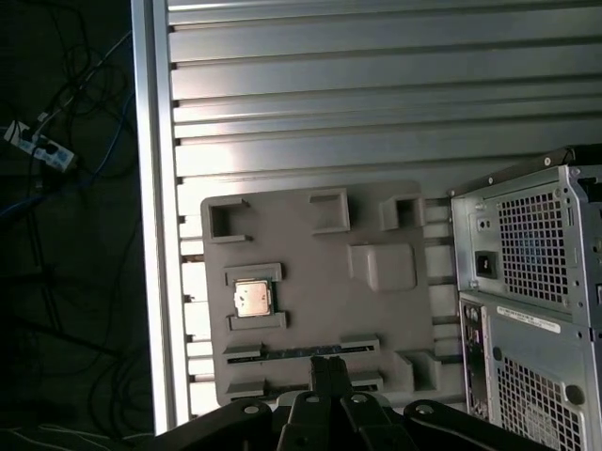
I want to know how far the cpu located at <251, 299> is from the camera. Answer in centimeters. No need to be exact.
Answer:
35
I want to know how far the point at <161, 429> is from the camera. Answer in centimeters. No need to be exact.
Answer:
37
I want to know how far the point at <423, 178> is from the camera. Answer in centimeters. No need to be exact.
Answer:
38
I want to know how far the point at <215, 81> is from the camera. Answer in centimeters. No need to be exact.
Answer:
38
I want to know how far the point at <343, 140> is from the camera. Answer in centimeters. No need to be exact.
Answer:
38
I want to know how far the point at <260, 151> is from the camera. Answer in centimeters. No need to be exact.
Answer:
38
